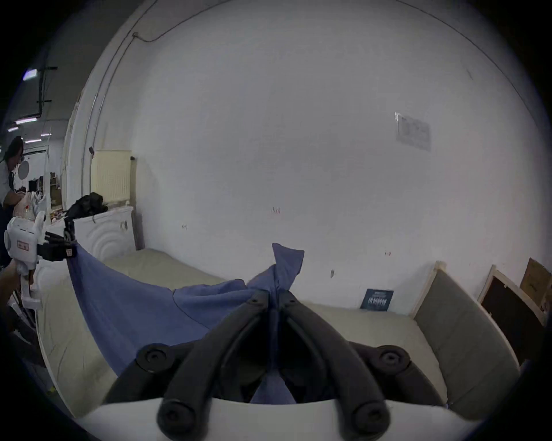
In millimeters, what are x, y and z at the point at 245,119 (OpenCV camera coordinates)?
(-166, -546, 757)

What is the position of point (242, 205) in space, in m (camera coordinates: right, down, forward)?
(-0.179, -0.081, 0.856)

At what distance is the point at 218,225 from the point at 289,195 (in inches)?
17.88

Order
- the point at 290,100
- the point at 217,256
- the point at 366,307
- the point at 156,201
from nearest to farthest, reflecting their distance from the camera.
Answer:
1. the point at 290,100
2. the point at 366,307
3. the point at 217,256
4. the point at 156,201

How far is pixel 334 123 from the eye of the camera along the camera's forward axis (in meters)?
0.66

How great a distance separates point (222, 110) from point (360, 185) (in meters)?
0.85

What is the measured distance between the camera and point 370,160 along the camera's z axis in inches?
25.56

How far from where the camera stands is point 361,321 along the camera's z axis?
652mm

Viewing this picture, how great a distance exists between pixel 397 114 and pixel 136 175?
1986mm

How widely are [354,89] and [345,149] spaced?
35.2 cm

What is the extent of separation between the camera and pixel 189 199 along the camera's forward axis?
0.96m

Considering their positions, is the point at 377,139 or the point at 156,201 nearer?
the point at 377,139

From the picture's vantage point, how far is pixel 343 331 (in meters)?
0.60

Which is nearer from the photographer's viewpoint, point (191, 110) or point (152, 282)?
point (152, 282)

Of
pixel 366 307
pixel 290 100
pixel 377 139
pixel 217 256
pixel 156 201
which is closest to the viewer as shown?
pixel 377 139

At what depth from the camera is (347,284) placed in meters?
0.78

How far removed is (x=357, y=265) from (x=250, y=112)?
0.98 m

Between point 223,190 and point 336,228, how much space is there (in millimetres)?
632

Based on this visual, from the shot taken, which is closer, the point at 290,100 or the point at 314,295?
the point at 290,100

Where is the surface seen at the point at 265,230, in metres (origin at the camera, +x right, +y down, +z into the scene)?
(-0.055, 0.051, 0.848)

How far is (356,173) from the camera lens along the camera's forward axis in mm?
680

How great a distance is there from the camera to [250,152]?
31.04 inches

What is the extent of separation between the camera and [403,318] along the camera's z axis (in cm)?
61.7
